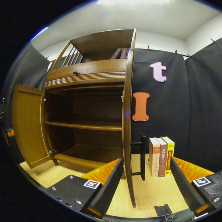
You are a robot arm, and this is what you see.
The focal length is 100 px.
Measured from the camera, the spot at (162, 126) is 241 mm away.
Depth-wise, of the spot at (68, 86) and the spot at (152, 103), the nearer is the spot at (68, 86).
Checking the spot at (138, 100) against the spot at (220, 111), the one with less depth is the spot at (220, 111).
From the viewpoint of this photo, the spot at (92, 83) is 135 mm away.
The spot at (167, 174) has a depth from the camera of 112 mm.
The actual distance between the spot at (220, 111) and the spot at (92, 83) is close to 277 mm.
